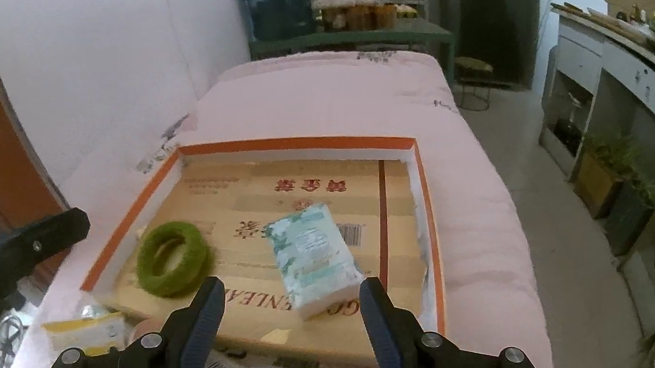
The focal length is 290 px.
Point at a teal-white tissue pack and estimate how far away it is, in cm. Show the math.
Position in the image: (313, 259)
Endpoints: (281, 274), (347, 245)
Span in pixels = sqrt((347 - 281)^2 + (274 - 245)^2) = 72 px
Physical span: about 5.1 cm
Depth = focal length * physical span / span in pixels = 290 * 5.1 / 72 = 20.5 cm
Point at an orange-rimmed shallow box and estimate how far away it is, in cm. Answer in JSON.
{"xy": [299, 144], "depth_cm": 32.7}
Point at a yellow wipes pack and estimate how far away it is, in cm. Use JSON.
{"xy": [86, 329], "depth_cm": 17.0}
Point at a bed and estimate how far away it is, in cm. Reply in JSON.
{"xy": [337, 95], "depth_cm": 48.1}
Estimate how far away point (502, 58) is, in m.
1.547
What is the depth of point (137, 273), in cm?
23.8
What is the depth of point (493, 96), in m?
1.580
